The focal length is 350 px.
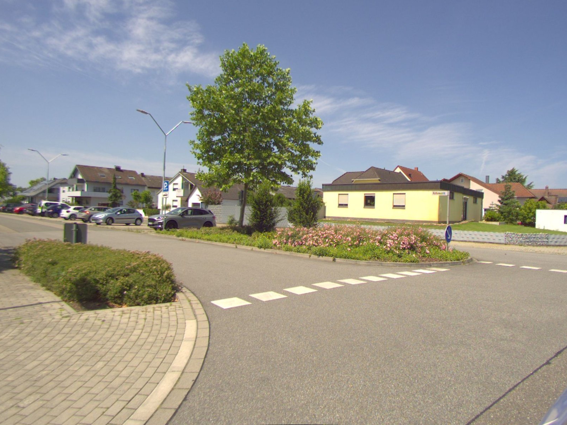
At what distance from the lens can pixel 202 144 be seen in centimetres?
1880

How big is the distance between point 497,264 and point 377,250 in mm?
3958

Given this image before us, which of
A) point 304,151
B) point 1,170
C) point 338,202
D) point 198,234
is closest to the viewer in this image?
point 198,234

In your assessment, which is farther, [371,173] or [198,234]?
[371,173]

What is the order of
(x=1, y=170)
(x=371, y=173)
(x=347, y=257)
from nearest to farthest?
(x=347, y=257) → (x=371, y=173) → (x=1, y=170)

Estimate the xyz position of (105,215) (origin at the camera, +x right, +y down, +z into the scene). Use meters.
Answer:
(-14.03, 0.25, 28.44)

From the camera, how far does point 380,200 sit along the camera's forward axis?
3209 centimetres

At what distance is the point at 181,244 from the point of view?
47.8 feet

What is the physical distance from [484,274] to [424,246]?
3124 millimetres

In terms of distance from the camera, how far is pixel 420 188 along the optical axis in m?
29.5

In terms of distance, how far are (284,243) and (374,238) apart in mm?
3767

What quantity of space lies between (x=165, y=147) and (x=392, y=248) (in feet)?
66.5

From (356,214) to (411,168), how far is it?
34.1 meters

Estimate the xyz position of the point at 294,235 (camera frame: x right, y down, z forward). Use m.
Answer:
(0.46, 0.88, 13.93)

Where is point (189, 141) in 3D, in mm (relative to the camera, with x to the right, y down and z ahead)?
(-5325, -3887, 20236)

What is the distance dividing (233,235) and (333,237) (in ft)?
18.0

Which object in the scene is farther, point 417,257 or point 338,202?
point 338,202

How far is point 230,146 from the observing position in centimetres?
2020

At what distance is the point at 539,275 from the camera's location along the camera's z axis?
29.6ft

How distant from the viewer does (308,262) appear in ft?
34.2

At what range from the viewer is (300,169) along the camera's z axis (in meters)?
18.3

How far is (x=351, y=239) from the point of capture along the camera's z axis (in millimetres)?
12064

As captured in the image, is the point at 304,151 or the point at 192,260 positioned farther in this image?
the point at 304,151
